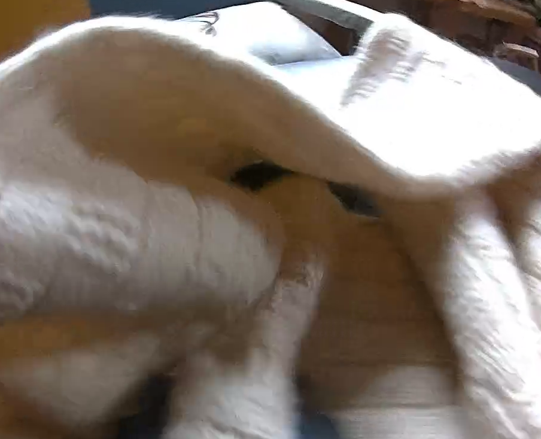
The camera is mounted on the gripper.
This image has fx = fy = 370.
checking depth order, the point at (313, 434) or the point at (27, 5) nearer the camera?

point at (313, 434)

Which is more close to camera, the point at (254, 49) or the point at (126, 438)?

point at (126, 438)

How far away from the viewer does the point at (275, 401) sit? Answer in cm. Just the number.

7.4

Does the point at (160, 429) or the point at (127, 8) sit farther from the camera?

point at (127, 8)

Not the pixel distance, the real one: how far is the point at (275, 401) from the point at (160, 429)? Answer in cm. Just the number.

2.6

